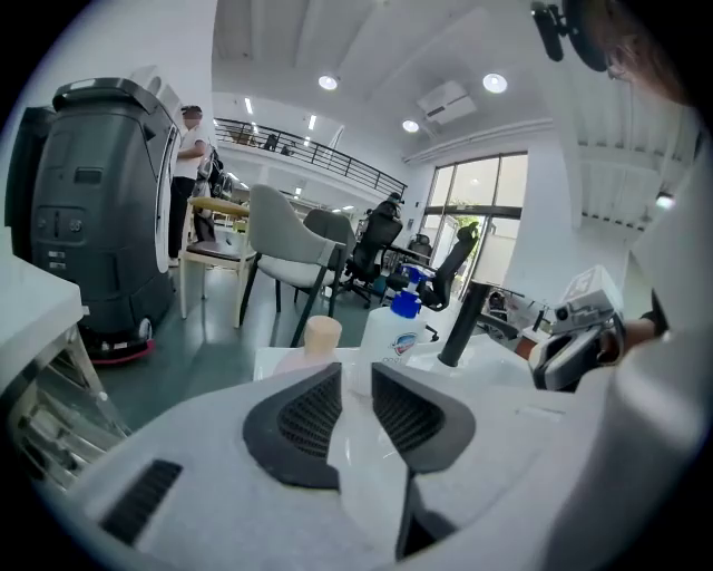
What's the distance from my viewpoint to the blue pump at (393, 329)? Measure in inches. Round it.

7in

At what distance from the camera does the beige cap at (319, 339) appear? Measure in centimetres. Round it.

13cm

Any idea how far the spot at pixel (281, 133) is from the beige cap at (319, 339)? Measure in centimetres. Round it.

717cm

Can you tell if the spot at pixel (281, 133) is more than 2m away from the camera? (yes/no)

yes

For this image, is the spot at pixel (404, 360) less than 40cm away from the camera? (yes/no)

yes

